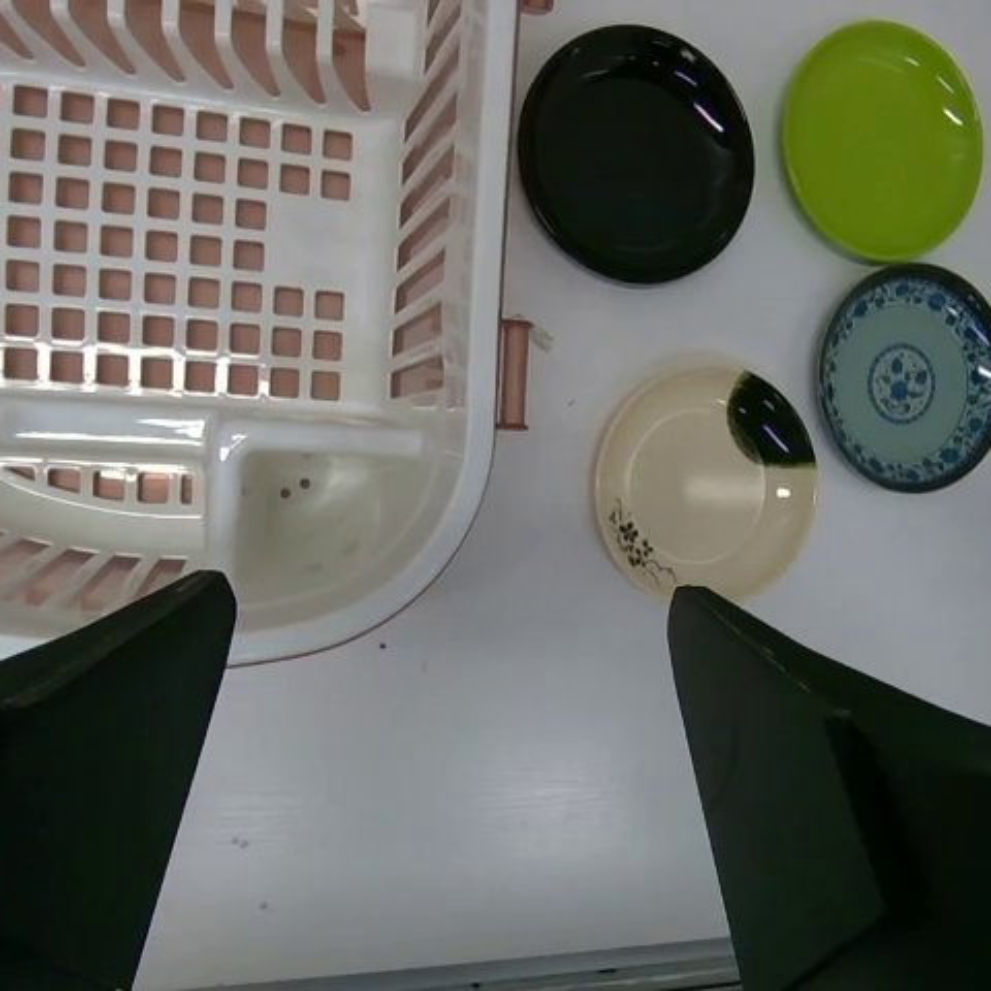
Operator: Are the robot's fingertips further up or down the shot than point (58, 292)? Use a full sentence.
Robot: In the shot, the robot's fingertips appear further down.
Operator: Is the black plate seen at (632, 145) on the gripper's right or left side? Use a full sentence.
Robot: In the photo, the black plate seen at (632, 145) is found to the right of the gripper.
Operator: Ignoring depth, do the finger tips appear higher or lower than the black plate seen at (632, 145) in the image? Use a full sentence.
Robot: In the image, the finger tips appear lower than the black plate seen at (632, 145).
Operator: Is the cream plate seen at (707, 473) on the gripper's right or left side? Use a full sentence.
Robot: In the photo, the cream plate seen at (707, 473) is found to the right of the gripper.
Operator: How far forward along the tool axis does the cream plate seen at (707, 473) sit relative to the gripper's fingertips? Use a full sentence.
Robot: For the fingertips to be even with the cream plate seen at (707, 473), the arm must advance 0.257 meters.
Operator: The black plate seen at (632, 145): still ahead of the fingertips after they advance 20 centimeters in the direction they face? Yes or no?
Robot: Yes.
